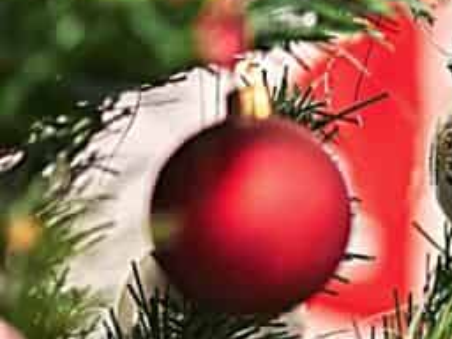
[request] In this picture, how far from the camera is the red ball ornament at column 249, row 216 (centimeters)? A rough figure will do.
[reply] 87 centimeters
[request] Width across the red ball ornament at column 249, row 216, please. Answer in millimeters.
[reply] 57 millimeters
